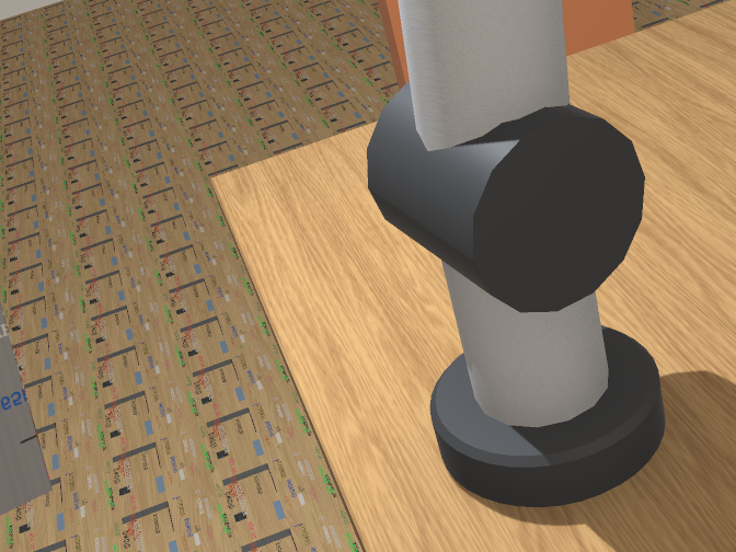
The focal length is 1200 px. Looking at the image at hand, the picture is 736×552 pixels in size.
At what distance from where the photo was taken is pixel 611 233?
55.5 centimetres

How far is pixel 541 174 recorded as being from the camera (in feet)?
1.718

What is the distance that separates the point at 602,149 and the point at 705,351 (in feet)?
0.669

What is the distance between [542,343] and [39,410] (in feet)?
5.865

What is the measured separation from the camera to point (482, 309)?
0.582 m

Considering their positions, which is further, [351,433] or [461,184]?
[351,433]

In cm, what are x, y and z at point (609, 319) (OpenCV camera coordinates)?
(14.9, 2.7, 73.6)

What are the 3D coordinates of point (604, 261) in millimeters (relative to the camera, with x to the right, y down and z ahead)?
(111, -7, 560)

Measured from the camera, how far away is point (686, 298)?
735mm

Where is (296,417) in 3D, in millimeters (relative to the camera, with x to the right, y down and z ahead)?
(-120, 238, 2011)

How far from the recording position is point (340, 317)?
812 millimetres

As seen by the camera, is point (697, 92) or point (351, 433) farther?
point (697, 92)

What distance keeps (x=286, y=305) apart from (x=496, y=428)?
262 millimetres

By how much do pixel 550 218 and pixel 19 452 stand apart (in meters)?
0.253

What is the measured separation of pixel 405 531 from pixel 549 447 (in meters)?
0.089

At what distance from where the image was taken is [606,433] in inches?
23.45

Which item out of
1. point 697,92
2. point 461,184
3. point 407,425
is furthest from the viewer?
point 697,92

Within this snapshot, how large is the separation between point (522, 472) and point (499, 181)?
0.163 meters

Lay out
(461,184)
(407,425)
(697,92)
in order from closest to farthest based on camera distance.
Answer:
1. (461,184)
2. (407,425)
3. (697,92)

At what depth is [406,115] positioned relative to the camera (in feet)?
1.892

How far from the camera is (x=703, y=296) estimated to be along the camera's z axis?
0.733 meters

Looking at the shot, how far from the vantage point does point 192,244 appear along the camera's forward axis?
8.658ft
